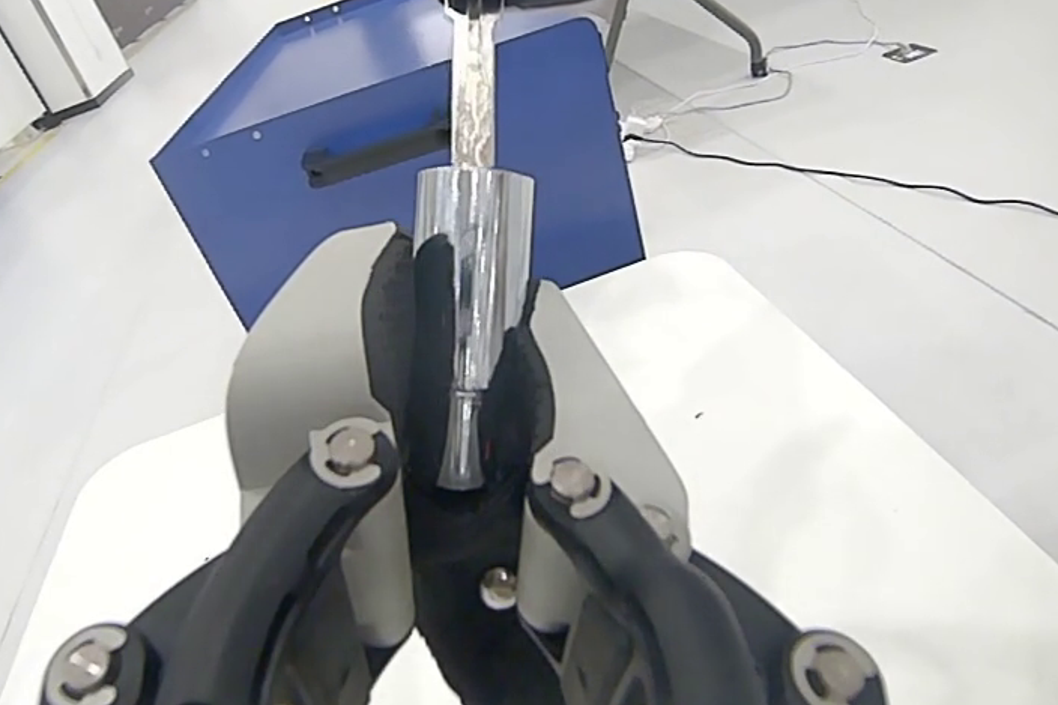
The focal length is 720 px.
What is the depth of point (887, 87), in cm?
214.0
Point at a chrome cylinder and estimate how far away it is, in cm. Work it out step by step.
Location: (480, 212)
Opposite edges: (461, 489), (477, 168)
Span in the image = √((477 - 461)² + (489 - 168)²) = 321 px
Actual span ≈ 5.0 cm
Depth = focal length × actual span / span in the image = 720 × 5.0 / 321 = 11.2 cm
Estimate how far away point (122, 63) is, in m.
6.232
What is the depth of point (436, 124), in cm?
61.2
